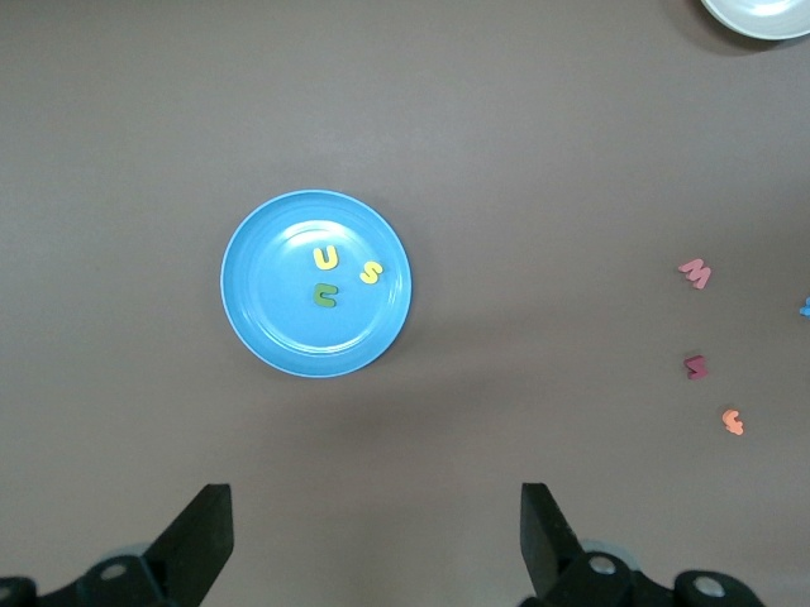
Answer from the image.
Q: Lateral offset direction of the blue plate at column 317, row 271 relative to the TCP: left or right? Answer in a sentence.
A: Relative to the gripper, the blue plate at column 317, row 271 is on the left.
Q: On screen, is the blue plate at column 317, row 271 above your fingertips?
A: Yes.
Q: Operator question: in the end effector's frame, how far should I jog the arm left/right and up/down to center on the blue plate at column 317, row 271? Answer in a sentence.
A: In the gripper's own frame, pointing the fingers straight at the blue plate at column 317, row 271 calls for a shift of 89 millimeters to the left and 71 millimeters up.
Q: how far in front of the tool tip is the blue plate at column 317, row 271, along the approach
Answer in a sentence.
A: For the fingertips to be even with the blue plate at column 317, row 271, the arm must advance 369 millimeters.
